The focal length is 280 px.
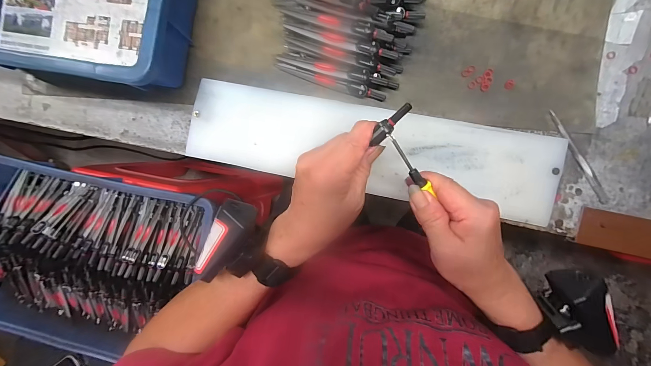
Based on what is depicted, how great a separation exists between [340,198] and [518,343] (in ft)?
0.630

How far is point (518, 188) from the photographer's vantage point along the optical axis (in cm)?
29.9

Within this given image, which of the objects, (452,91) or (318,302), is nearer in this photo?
(318,302)

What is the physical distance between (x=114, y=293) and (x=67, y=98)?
29.0cm

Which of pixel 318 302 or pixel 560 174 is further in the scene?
pixel 560 174

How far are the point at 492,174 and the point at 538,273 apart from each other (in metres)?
0.864

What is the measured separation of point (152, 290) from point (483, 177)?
0.489 m

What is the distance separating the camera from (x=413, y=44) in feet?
1.037

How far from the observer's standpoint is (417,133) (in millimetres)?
308

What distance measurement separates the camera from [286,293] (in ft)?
0.916

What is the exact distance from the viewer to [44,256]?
0.456 metres

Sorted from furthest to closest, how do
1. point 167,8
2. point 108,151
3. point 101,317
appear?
point 108,151 → point 101,317 → point 167,8

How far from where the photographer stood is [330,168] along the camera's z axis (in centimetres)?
21.0

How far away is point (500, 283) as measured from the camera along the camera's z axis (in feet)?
0.754

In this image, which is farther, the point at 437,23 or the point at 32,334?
the point at 32,334

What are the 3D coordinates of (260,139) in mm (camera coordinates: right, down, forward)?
(-75, -50, 327)

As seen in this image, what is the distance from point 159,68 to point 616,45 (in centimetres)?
47.1

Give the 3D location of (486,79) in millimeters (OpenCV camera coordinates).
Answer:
(171, -110, 302)

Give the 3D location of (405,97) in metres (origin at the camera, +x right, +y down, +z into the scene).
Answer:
(0.089, -0.095, 0.316)

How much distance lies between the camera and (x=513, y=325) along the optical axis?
22.8cm

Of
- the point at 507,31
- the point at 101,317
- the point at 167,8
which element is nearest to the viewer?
the point at 167,8

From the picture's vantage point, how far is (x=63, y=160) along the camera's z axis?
3.360 feet

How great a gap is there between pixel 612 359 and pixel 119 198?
1376mm
